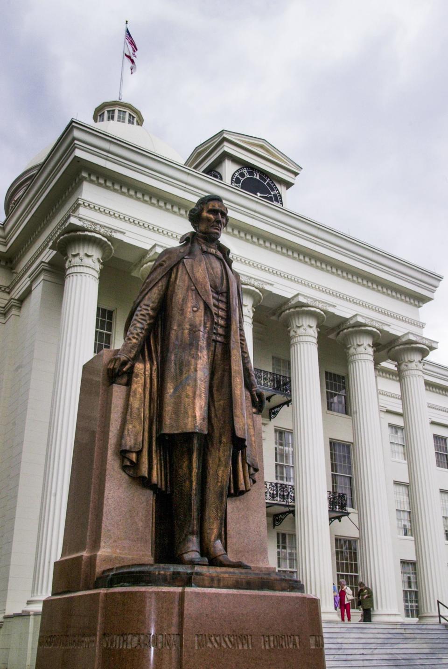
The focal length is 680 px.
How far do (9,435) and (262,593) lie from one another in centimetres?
1808

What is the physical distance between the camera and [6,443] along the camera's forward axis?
21078mm

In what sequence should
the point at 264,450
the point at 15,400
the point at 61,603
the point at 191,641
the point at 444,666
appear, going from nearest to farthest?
the point at 191,641, the point at 61,603, the point at 444,666, the point at 15,400, the point at 264,450

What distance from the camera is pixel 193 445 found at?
4996 mm

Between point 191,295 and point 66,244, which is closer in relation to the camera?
point 191,295

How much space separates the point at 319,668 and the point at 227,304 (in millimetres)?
2789

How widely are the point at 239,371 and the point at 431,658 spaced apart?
1580 cm

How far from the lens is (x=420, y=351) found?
27422mm

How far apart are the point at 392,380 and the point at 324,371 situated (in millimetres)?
7272

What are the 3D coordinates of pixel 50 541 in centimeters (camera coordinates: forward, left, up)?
(1655, 424, -505)

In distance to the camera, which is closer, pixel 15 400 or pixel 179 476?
pixel 179 476

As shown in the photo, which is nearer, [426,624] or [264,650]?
[264,650]

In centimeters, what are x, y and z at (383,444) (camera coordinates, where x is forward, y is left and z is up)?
(3241, -761, -525)

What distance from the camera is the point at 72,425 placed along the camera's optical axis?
58.0 ft

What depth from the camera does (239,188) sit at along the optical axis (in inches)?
933

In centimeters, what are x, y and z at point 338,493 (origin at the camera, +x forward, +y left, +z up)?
(2677, -452, -627)

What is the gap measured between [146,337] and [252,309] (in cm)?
1784

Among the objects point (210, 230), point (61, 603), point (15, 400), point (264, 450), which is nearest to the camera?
point (61, 603)

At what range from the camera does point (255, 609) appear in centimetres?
435

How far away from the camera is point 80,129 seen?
65.2 feet

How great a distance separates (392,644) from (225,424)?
15.7 m

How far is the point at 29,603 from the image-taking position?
16344 millimetres

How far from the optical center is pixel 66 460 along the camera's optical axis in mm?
17219
